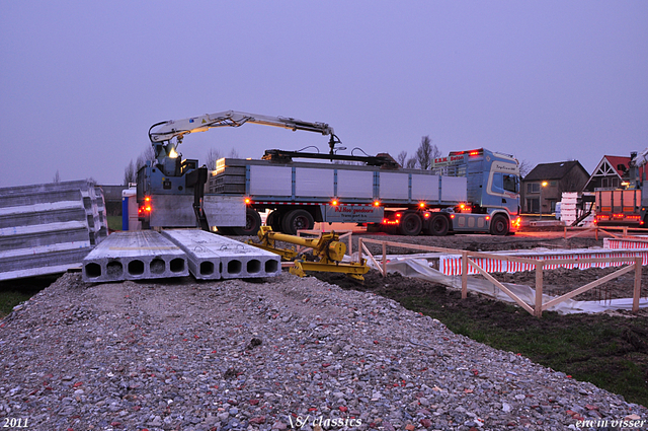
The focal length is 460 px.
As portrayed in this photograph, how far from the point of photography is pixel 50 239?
29.5 feet

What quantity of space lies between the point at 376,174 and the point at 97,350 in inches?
640

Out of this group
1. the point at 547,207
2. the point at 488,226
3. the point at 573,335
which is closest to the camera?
the point at 573,335

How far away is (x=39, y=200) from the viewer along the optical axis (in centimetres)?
899

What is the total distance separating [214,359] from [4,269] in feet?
21.8

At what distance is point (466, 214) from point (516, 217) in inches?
132

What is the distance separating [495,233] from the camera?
73.7 feet

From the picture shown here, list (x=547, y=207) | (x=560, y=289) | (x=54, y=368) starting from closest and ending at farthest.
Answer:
(x=54, y=368) → (x=560, y=289) → (x=547, y=207)

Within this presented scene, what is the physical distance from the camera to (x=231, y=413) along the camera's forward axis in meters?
3.20

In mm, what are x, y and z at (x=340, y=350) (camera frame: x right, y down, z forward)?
(159, 1282, 4402)

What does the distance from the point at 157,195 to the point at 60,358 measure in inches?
454

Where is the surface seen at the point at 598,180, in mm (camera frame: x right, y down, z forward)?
(32002, -4125, 53844)

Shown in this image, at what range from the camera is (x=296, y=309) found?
19.2 feet

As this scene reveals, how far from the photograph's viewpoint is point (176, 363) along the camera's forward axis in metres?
4.06

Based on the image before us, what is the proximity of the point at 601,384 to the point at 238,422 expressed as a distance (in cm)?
365

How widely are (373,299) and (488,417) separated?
3.44 m

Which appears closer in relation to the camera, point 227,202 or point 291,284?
point 291,284

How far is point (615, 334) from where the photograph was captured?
610 cm

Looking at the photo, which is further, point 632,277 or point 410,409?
point 632,277

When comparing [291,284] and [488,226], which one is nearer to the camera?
[291,284]

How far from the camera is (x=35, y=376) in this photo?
3846 millimetres

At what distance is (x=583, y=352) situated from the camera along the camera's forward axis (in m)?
5.49

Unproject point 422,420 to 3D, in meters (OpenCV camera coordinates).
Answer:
(0.67, 1.40, 3.16)
